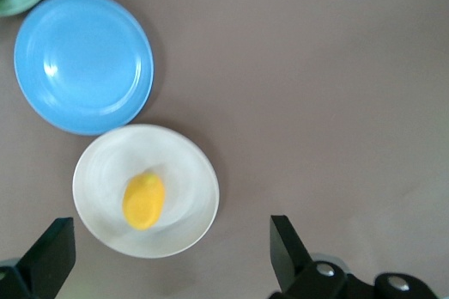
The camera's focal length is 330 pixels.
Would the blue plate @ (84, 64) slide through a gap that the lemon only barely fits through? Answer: no
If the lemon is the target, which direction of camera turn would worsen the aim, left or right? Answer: right
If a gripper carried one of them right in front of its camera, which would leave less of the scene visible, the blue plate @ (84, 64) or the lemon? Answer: the blue plate
